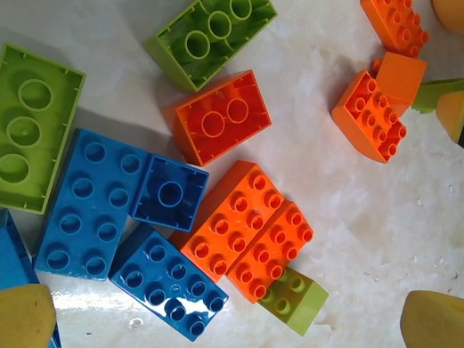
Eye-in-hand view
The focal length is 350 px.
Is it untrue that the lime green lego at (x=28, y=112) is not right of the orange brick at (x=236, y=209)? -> No
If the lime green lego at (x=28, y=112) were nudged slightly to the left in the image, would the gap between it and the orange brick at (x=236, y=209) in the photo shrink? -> No
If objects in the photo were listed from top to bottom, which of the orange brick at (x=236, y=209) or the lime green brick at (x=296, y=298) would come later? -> The lime green brick
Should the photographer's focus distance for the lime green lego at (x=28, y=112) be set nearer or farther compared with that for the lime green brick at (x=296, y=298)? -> Nearer
